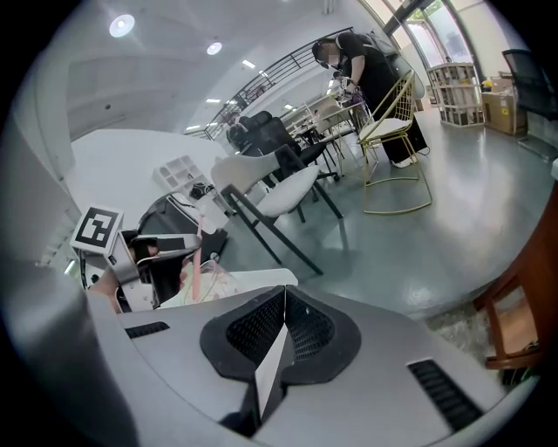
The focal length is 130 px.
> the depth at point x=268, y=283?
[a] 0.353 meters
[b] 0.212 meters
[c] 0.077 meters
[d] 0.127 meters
[b] 0.212 meters
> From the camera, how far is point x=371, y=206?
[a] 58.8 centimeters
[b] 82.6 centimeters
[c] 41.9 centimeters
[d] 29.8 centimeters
[b] 82.6 centimeters
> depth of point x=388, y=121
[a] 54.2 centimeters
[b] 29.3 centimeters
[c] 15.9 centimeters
[a] 54.2 centimeters
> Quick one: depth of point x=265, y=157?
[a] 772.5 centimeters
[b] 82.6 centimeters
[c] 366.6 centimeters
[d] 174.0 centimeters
[b] 82.6 centimeters
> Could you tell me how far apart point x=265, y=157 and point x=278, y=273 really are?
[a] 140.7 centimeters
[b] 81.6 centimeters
[b] 81.6 centimeters
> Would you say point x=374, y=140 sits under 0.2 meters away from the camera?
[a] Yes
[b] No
[b] No
